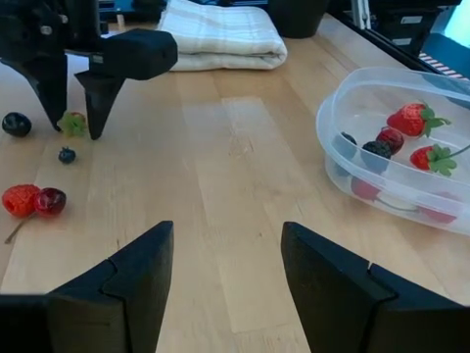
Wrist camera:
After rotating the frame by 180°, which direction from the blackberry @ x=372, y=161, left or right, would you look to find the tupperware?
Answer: left
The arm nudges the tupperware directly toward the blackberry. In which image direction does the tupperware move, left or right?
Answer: left
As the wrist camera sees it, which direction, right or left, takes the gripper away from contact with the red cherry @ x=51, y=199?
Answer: right
